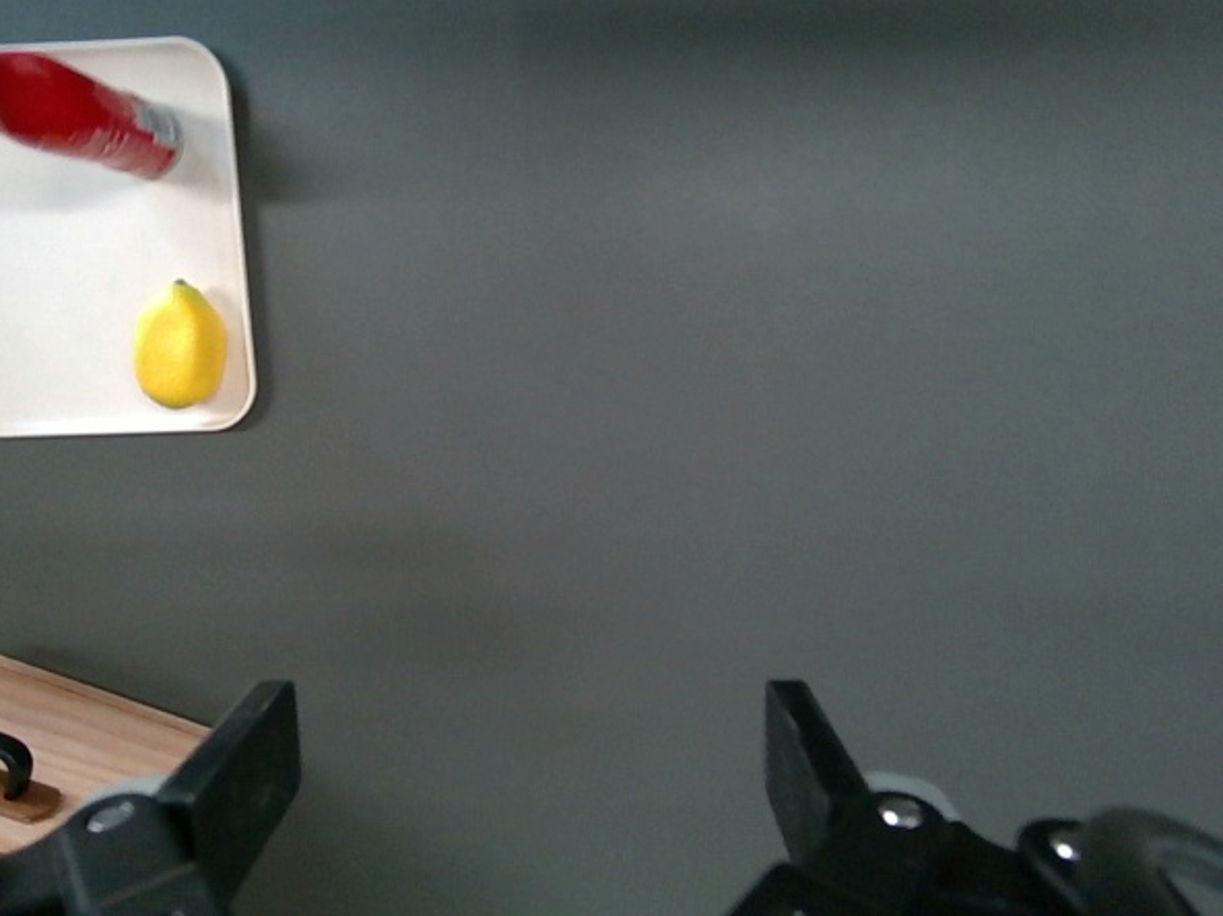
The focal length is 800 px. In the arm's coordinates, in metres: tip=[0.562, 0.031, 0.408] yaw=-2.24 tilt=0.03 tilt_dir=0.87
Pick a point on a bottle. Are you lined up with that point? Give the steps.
Bottle: pixel (42, 102)
Spot straight below the gripper: (580, 423)
Gap right in the picture ≈ -0.278 m
Gap up in the picture ≈ 0.194 m
Picture right, in the arm's axes = (cos(yaw), sin(yaw)) = (cos(-2.24), sin(-2.24)) = (-0.620, -0.784)
Picture up, in the arm's axes = (-sin(yaw), cos(yaw)) = (0.784, -0.620)
Move = gap right × picture right + gap up × picture up = -0.278 × (-0.620, -0.784) + 0.194 × (0.784, -0.620) = (0.324, 0.098) m
Target = tip + move = (0.562, 0.031) + (0.324, 0.098) = (0.886, 0.129) m
Length of the move = √(0.324² + 0.098²) = 0.338 m
Lined up (within 0.02 m)? 0.338 ≥ 0.02, so no
